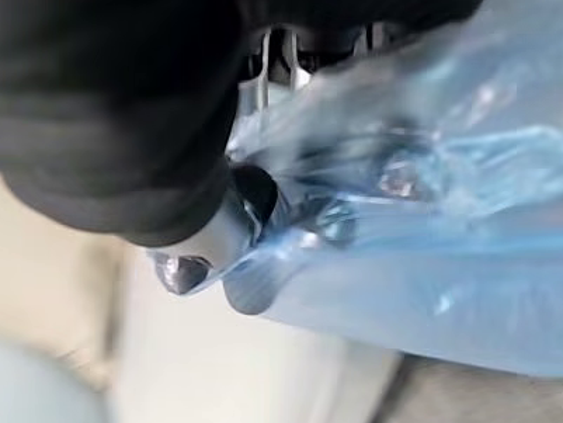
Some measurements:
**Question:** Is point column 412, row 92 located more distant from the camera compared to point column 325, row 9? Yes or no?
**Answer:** yes

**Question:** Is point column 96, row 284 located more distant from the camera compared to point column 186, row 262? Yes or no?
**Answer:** yes

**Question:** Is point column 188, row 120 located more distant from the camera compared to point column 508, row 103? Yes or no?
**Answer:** no

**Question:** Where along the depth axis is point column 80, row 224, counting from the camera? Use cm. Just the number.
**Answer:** 6.8

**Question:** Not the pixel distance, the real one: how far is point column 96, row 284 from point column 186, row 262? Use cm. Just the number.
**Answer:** 56.2

